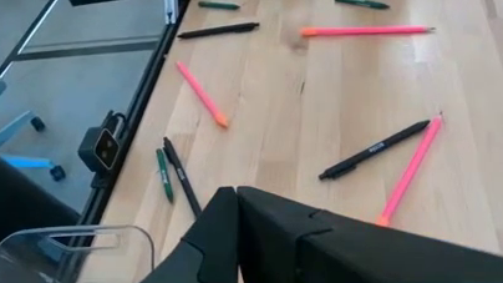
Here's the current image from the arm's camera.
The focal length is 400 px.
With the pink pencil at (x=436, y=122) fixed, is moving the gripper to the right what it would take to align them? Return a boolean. True
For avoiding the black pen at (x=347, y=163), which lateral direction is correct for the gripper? Left
